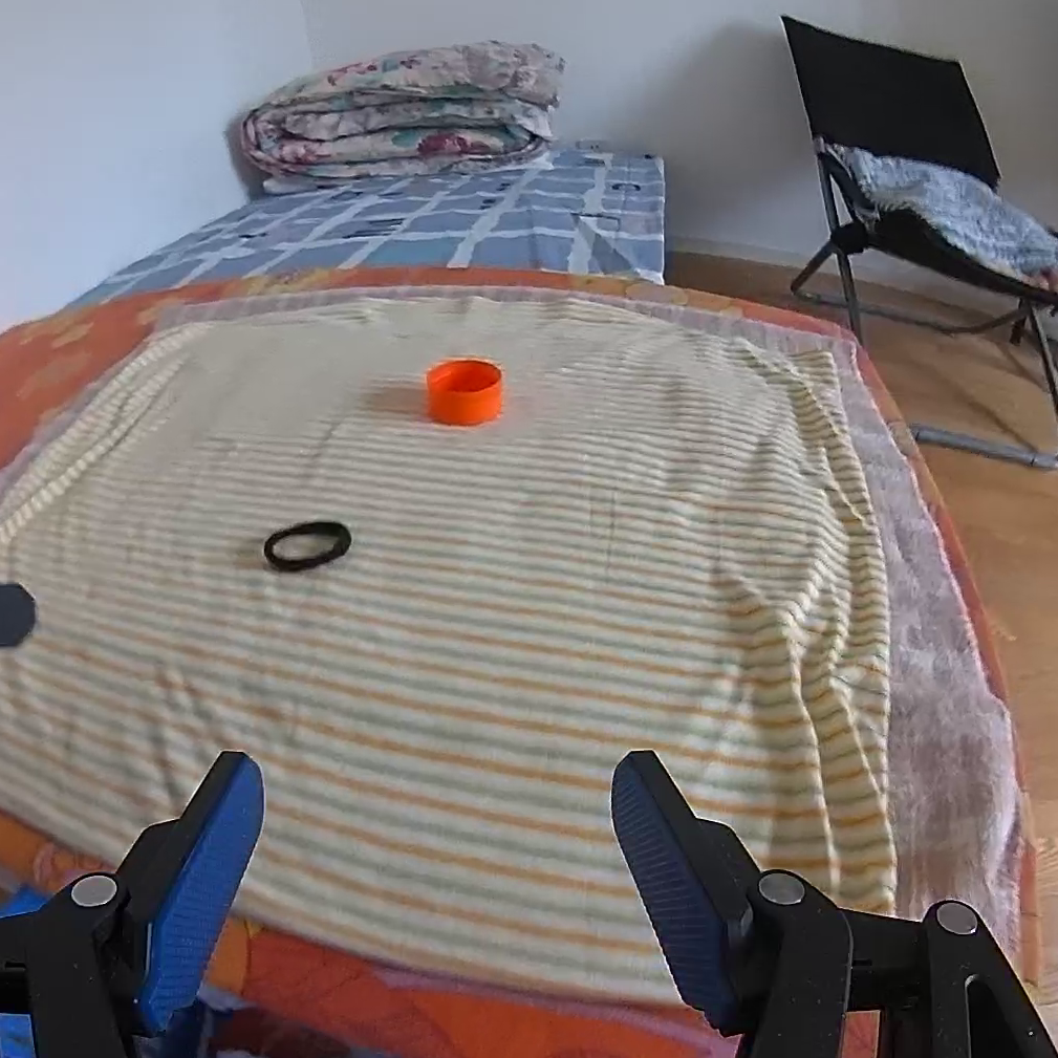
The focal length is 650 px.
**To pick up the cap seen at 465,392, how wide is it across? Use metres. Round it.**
0.05 metres

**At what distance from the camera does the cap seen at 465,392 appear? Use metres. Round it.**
0.36 metres

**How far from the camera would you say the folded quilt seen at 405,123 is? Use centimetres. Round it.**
116 centimetres

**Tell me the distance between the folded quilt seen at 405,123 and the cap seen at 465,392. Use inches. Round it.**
48 inches

